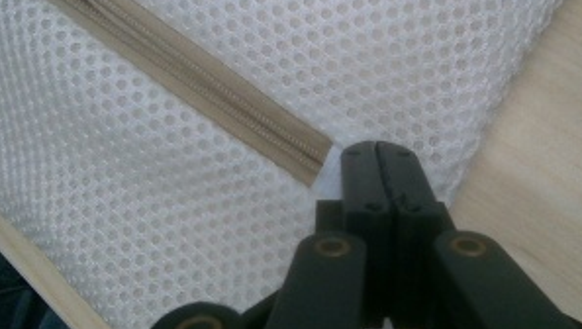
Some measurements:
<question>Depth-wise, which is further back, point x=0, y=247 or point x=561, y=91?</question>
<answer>Point x=0, y=247.</answer>
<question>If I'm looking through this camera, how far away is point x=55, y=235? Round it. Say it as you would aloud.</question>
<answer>Eleven centimetres.</answer>
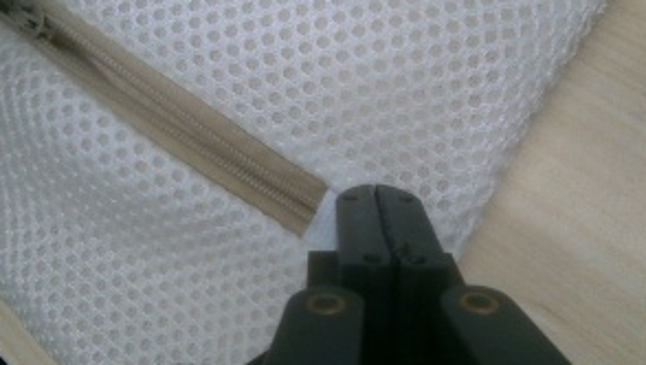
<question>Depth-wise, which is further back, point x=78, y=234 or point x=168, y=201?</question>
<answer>Point x=78, y=234.</answer>
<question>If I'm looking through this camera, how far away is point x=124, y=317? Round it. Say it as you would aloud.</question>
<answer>Twelve centimetres.</answer>
